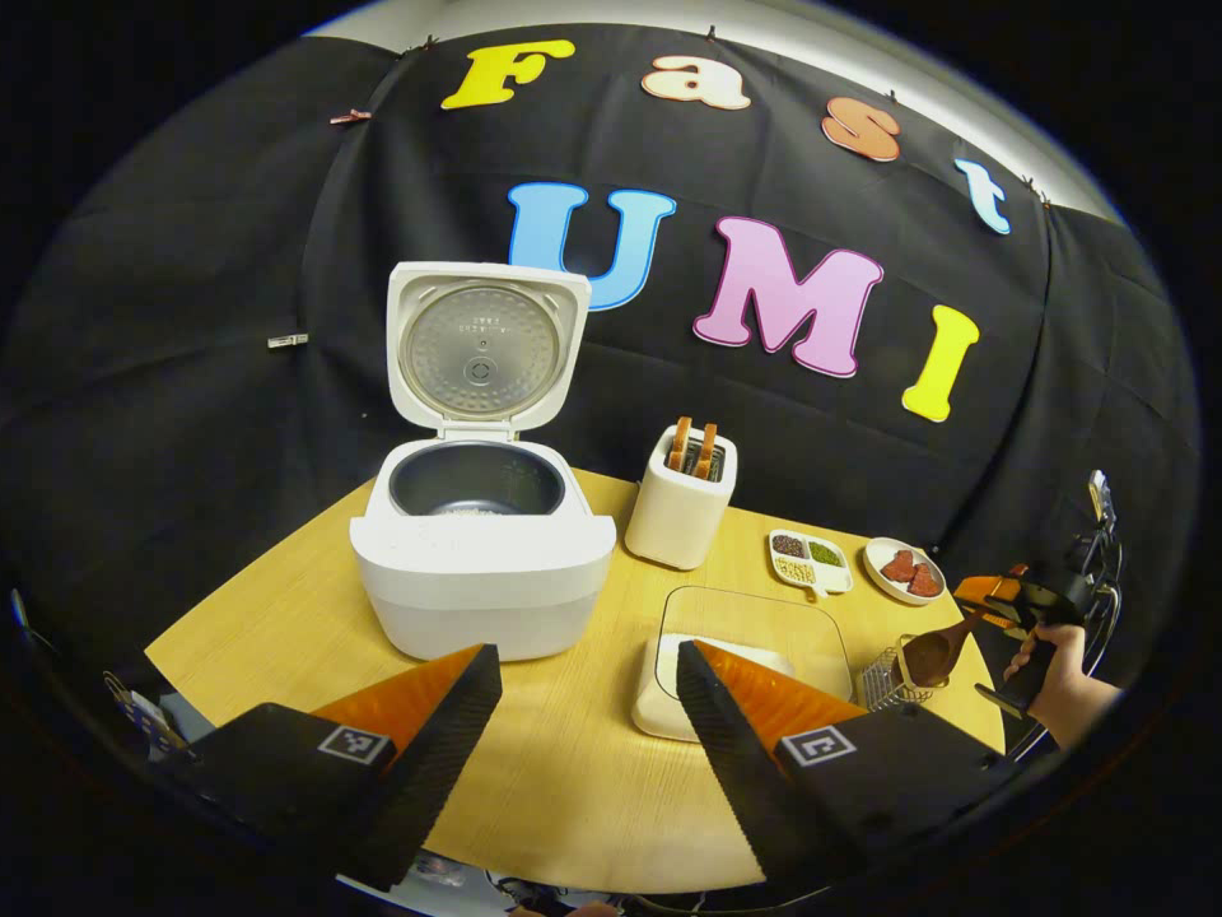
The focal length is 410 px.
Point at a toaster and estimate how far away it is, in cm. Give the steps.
Location: (681, 508)
Edges: (642, 480), (726, 507)
Size in pixels = √((726 − 642)² + (507 − 480)²) = 88 px
Actual size ≈ 12.1 cm
Distance from the camera = focal length × actual size ÷ size in pixels = 410 × 12.1 ÷ 88 = 56.4 cm
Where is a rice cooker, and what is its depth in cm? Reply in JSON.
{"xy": [484, 562], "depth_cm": 29.2}
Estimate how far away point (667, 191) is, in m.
0.580
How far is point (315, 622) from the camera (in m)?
0.378
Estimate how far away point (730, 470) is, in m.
0.558
